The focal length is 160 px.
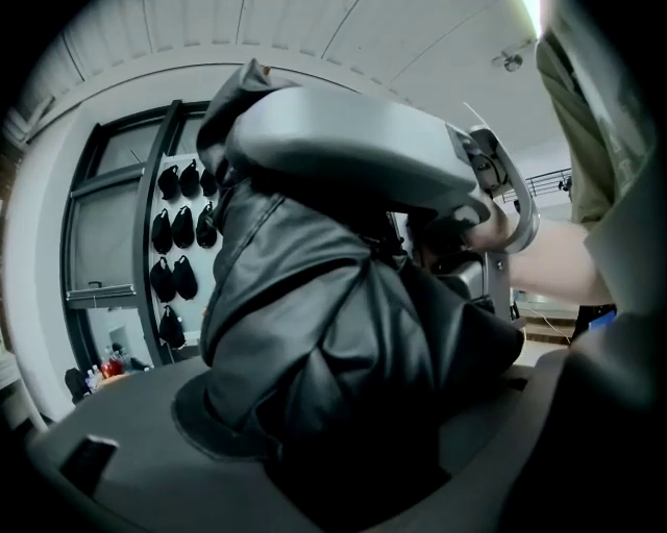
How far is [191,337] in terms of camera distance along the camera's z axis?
2.519 feet

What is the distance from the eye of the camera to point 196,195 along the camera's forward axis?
0.799 metres

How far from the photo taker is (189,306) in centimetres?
77.8

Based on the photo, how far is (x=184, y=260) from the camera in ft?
2.478
